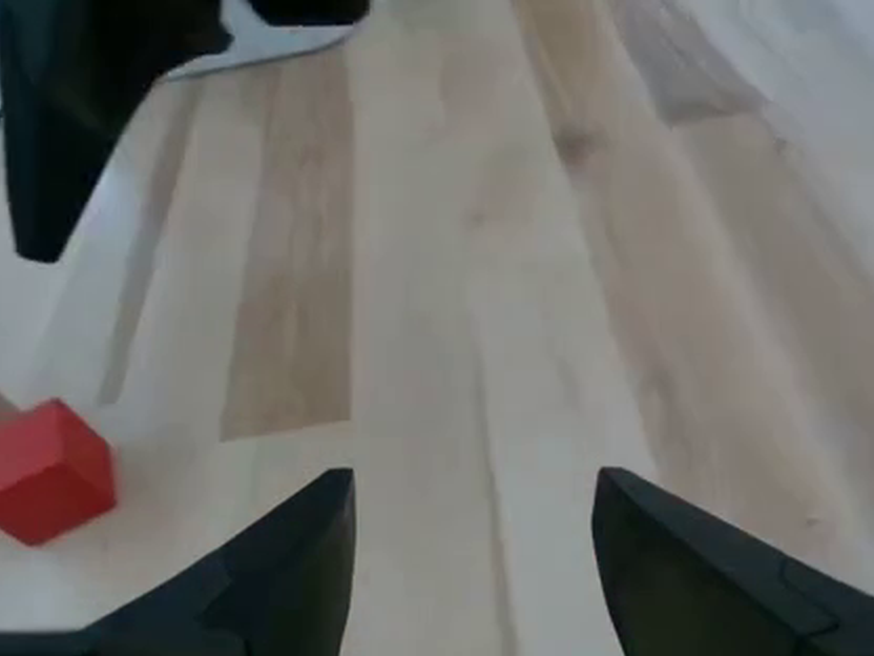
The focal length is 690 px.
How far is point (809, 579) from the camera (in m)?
0.07
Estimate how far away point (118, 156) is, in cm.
36.7
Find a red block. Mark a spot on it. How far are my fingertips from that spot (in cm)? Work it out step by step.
Where the fingertips would meet: pixel (479, 500), depth: about 10.9 cm
Red block: pixel (40, 465), depth: about 20.1 cm
Forward = object depth - fingertip depth = 20.1 - 10.9 = 9.2 cm
Right of the fingertips: about -12.1 cm
Down from the fingertips: about 0.6 cm
Total distance = sqrt(forward^2 + right^2 + down^2) = sqrt(9.2^2 + (-12.1)^2 + 0.6^2) = 15.2 cm
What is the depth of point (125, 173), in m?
0.35
